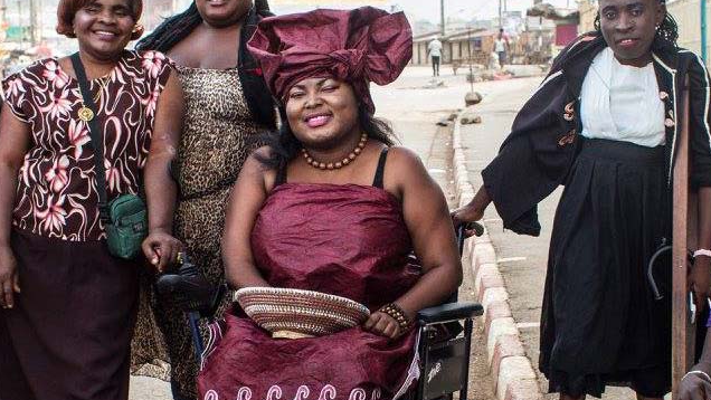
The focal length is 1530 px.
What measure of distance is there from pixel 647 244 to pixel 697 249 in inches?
6.7

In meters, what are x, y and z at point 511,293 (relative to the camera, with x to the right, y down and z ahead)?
(0.94, 0.56, 9.15)

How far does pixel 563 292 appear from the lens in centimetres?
473

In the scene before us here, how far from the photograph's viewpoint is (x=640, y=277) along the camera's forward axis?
4685mm

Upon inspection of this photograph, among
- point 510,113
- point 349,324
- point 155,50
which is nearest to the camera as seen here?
point 349,324

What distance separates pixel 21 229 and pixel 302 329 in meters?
1.13

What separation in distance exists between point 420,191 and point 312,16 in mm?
623

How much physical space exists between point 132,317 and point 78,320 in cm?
21

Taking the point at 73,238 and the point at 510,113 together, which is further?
the point at 510,113

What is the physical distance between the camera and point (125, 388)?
5040 mm

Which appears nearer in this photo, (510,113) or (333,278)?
(333,278)

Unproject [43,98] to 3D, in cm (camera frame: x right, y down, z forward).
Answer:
(-100, -32, 489)

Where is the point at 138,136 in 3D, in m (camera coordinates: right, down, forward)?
(-0.70, -0.20, 4.95)

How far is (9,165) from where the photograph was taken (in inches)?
193

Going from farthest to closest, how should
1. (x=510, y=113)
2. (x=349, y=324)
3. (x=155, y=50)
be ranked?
(x=510, y=113), (x=155, y=50), (x=349, y=324)

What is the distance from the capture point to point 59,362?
4.95 metres

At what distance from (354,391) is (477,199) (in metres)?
0.97

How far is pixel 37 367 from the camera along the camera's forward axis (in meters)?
4.98

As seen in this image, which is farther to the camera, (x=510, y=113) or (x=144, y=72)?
(x=510, y=113)

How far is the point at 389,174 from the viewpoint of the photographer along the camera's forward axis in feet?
15.0

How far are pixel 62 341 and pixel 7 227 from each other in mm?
406

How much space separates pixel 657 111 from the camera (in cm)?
460

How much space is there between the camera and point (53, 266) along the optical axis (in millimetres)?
4909
